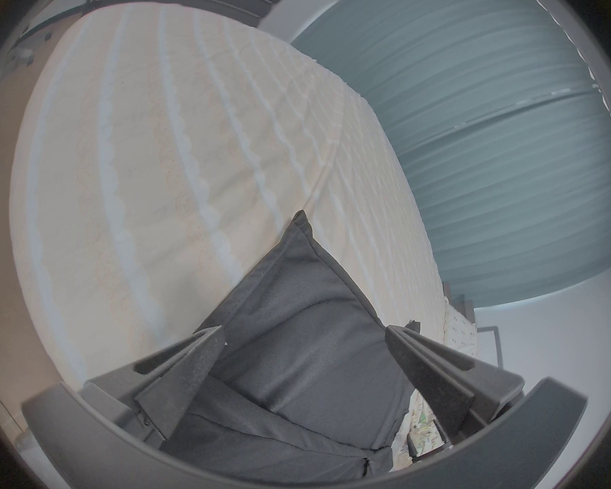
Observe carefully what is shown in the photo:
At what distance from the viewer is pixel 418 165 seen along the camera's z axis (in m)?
1.198

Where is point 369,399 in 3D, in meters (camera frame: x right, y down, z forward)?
(0.117, 0.282, 0.246)

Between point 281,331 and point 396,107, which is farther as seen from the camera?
point 396,107

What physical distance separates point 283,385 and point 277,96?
0.443 m

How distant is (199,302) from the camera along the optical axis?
128 mm

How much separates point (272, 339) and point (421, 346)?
13.5cm

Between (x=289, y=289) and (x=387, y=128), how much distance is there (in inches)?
63.01

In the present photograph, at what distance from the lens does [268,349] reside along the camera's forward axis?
0.498ft

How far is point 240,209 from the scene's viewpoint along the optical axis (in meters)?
0.175

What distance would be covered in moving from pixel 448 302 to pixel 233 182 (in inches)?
66.81

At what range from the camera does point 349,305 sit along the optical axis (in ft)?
0.839

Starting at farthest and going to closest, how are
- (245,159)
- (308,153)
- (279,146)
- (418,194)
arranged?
(418,194) → (308,153) → (279,146) → (245,159)

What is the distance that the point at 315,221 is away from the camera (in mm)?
255

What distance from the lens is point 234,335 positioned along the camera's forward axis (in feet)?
0.427

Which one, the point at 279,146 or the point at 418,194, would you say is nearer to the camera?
the point at 279,146

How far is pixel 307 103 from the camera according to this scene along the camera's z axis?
0.343 metres

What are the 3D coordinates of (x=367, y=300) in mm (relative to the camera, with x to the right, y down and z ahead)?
(107, 98, 290)

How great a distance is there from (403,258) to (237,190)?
0.527 metres

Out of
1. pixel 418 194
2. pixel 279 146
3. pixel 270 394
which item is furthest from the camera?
pixel 418 194

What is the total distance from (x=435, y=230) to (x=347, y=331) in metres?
1.542

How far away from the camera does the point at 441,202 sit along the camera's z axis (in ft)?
3.955

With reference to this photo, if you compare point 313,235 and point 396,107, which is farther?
point 396,107

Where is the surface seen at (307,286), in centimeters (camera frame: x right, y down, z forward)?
(0.2, 5.0, 20.3)
